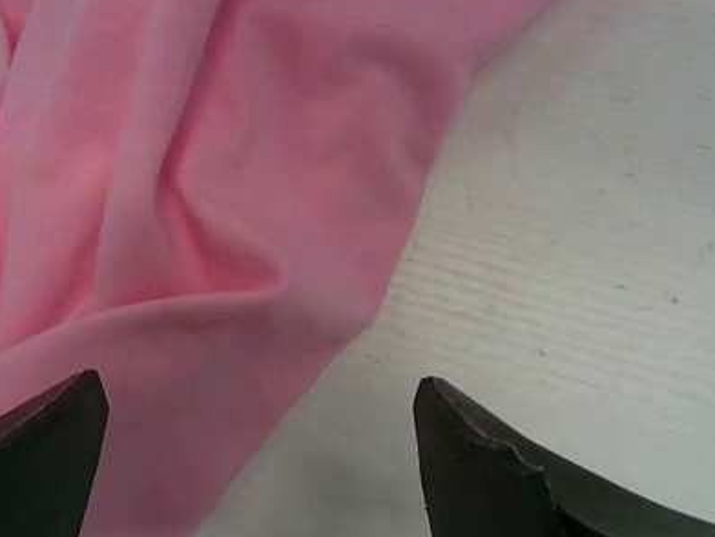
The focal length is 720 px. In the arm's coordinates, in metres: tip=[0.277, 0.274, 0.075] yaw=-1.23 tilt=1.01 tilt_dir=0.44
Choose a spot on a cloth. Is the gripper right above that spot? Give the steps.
Cloth: pixel (241, 50)
Spot straight below the gripper: (293, 396)
Error right in the picture: about -0.009 m
Error up in the picture: about 0.086 m
Picture right, in the arm's axes = (cos(yaw), sin(yaw)) = (cos(-1.23), sin(-1.23)) = (0.334, -0.942)
Picture up, in the arm's axes = (-sin(yaw), cos(yaw)) = (0.942, 0.334)
Move = error right * picture right + error up * picture up = -0.009 * (0.334, -0.942) + 0.086 * (0.942, 0.334) = (0.078, 0.037) m
Goal = tip + move = (0.277, 0.274) + (0.078, 0.037) = (0.355, 0.311) m
Distance to move = sqrt(0.078^2 + 0.037^2) = 0.086 m
Lined up (within 0.02 m)? 0.086 >= 0.02, so no
